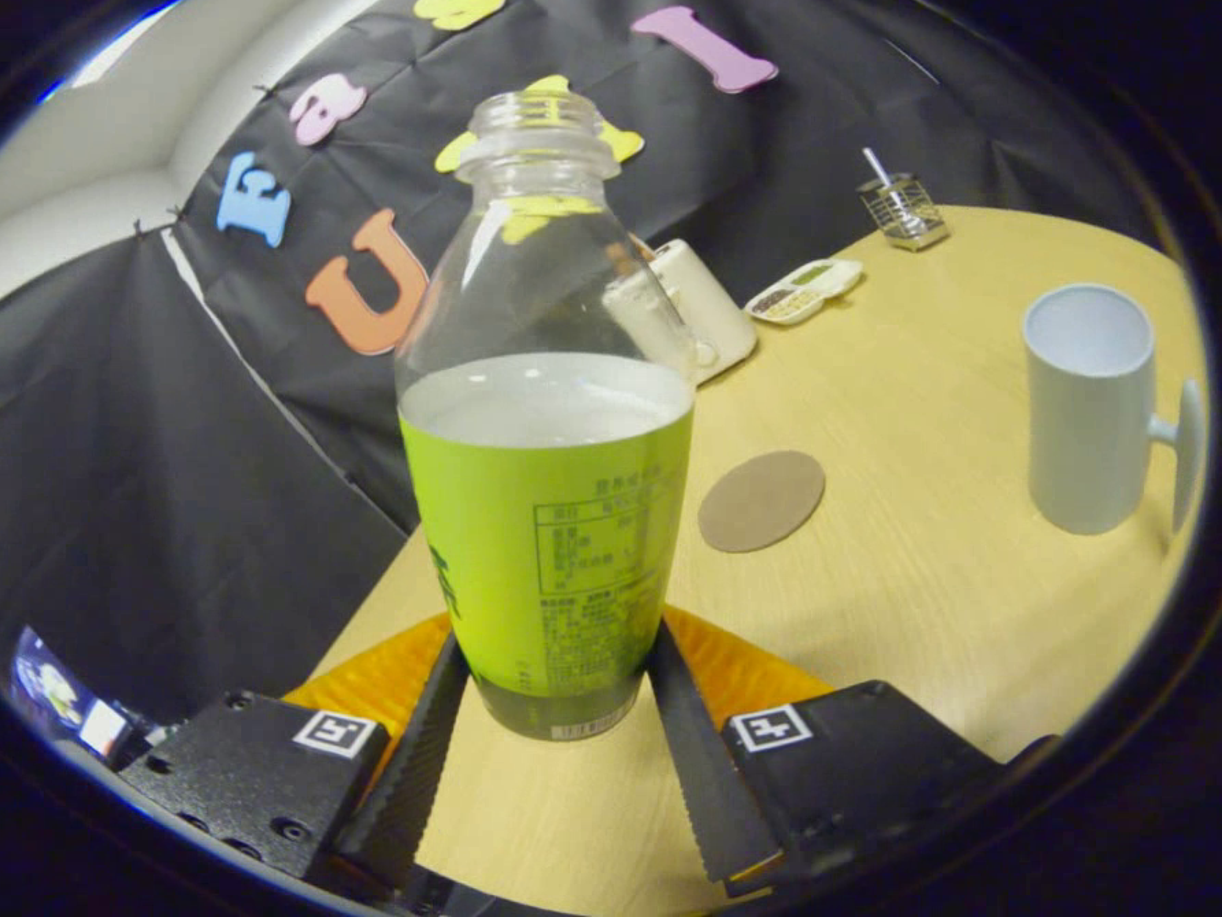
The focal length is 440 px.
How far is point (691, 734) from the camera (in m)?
0.073
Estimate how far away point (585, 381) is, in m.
0.078
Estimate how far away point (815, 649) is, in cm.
15.0
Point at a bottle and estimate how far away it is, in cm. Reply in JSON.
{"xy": [544, 352], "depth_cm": 7.8}
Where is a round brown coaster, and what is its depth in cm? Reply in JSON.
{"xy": [763, 496], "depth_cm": 28.2}
